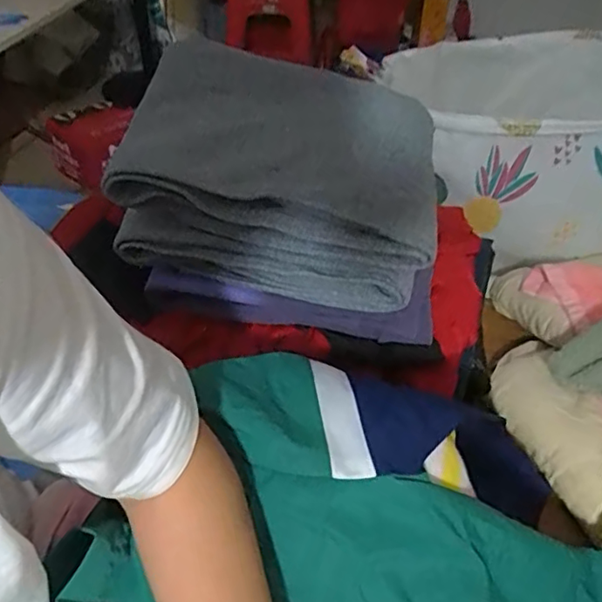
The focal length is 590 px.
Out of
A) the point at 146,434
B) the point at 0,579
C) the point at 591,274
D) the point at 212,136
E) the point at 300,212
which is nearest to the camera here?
the point at 0,579

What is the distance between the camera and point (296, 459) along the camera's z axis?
400mm

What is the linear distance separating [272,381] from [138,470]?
151mm

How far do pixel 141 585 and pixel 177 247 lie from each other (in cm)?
30.9

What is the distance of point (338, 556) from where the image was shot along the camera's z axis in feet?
1.239

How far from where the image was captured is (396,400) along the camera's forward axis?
1.438ft

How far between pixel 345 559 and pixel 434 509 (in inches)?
2.68

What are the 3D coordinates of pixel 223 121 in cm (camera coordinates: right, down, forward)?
(-7.8, -18.0, 59.1)

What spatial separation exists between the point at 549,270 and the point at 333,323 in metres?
0.343

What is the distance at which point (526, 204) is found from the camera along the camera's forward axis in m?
0.913

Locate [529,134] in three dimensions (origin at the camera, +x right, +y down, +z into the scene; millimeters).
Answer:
(306, -223, 790)

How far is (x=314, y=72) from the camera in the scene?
63.3cm

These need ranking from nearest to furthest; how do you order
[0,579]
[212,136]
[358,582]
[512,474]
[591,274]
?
1. [0,579]
2. [358,582]
3. [212,136]
4. [512,474]
5. [591,274]

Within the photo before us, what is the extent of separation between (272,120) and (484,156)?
0.347m

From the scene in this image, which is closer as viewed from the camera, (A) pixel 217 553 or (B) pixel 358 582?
(A) pixel 217 553

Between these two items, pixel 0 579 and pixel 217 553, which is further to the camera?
pixel 217 553

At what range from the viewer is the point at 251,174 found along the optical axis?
0.525 meters

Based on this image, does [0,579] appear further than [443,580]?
No

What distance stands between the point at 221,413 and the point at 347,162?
0.899ft

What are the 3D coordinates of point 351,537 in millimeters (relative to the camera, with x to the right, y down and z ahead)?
(32, 153, 379)

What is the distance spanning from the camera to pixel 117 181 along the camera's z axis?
522mm

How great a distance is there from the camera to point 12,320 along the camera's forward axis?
0.810 feet

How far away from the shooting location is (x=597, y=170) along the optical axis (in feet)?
2.690
